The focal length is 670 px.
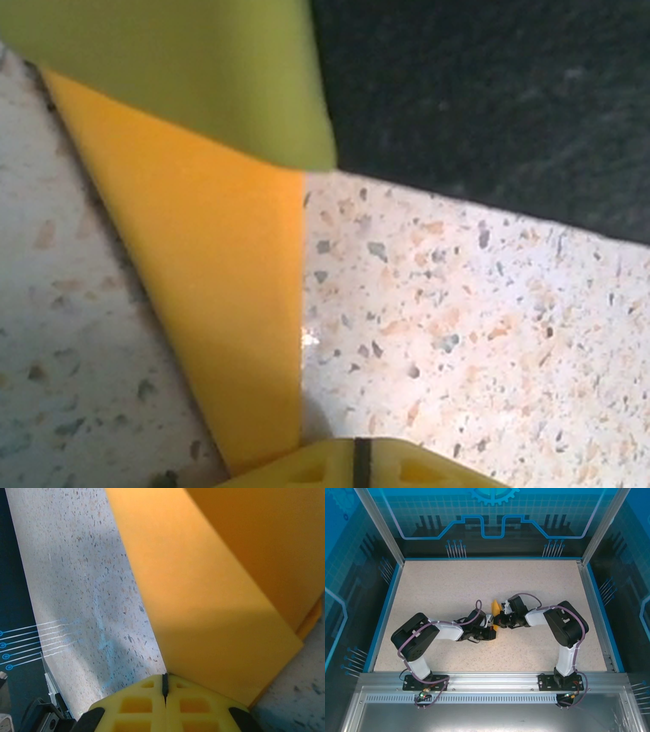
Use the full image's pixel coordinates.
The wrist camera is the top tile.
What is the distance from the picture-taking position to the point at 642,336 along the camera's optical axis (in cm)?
14.7

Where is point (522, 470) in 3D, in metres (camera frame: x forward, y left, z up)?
(0.124, -0.037, -0.043)

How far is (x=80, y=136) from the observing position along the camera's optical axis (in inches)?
2.64

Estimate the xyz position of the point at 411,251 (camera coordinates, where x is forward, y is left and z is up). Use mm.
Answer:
(102, -13, -1)

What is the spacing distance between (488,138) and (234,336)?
0.05 meters

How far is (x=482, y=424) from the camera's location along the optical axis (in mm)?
115

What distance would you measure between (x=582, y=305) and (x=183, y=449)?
8.6 cm

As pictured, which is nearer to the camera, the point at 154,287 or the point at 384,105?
the point at 384,105

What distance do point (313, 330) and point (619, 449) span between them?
0.09 m

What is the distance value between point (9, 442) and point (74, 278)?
0.059 ft

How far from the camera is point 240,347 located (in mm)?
79

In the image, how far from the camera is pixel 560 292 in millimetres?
126

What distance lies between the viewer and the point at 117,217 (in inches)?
2.79

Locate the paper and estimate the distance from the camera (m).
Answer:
[226,268], 0.074 m

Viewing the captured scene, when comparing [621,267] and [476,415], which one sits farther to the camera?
[621,267]

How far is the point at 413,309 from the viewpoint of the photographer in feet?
0.34

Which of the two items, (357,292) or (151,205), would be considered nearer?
(151,205)

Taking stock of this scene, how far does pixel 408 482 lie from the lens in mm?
80
